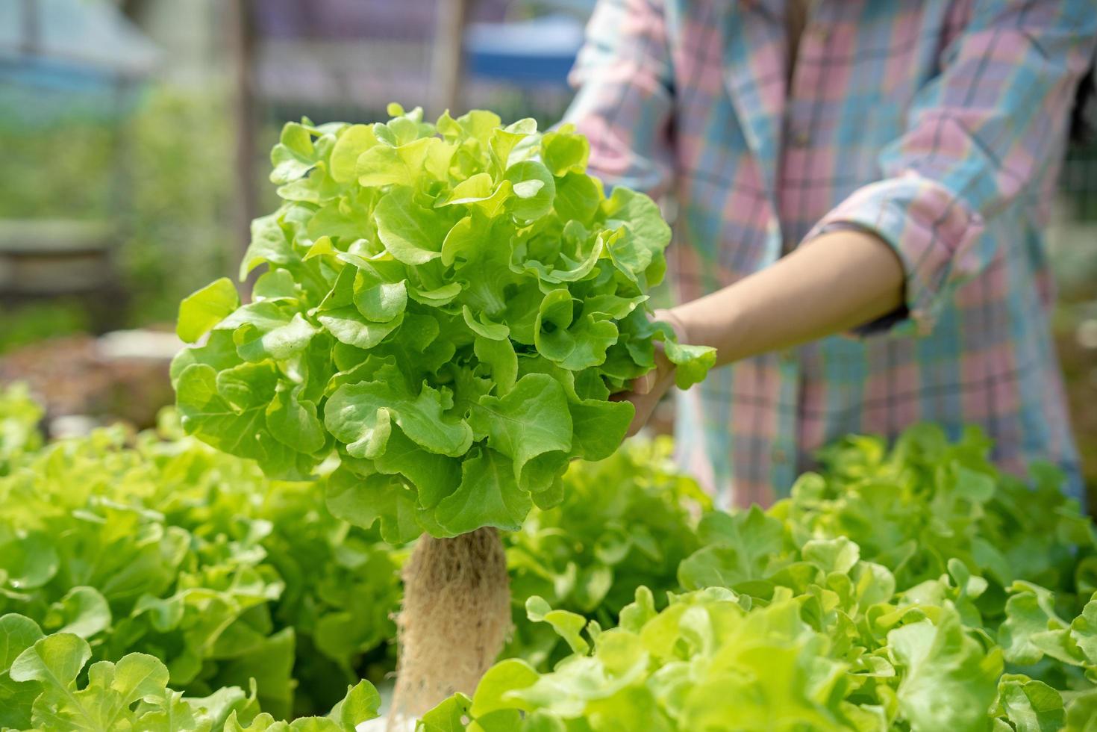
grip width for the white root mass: 6.0cm
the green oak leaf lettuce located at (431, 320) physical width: 25.3cm
